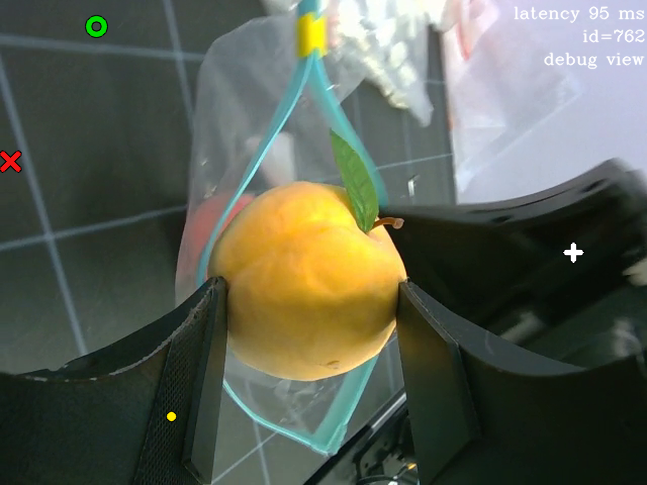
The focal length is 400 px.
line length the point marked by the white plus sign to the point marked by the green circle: 28.7 cm.
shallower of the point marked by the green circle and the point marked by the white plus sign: The point marked by the white plus sign.
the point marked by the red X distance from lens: 21.4 cm.
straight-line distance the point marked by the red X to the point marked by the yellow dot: 20.6 cm.
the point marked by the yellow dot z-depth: 8.5 cm.
